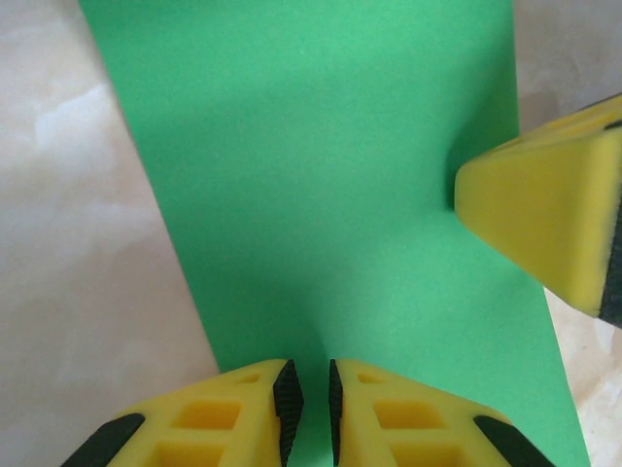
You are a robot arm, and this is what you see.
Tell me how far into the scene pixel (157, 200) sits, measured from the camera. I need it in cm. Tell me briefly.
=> Roughly 7.8 centimeters.
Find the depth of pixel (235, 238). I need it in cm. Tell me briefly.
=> Around 8.3 centimeters.
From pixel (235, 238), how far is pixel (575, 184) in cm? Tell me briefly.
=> Roughly 6.6 centimeters.
